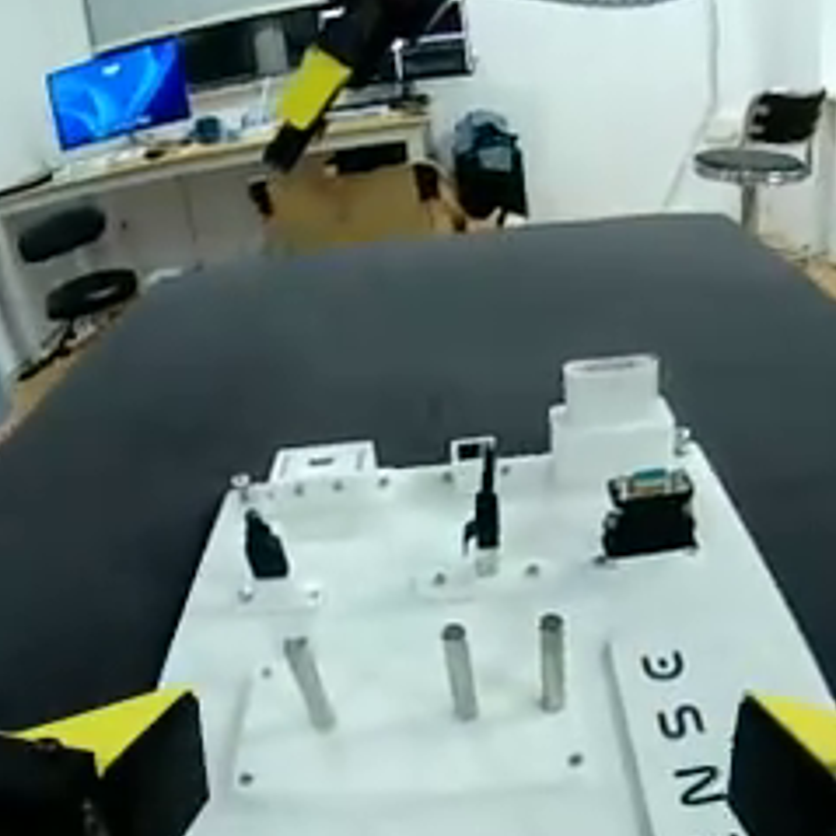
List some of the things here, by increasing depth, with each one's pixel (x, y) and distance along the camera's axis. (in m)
1. black connector: [264, 550], 0.295 m
2. black stool: [85, 302], 1.956 m
3. computer monitor: [120, 92], 2.616 m

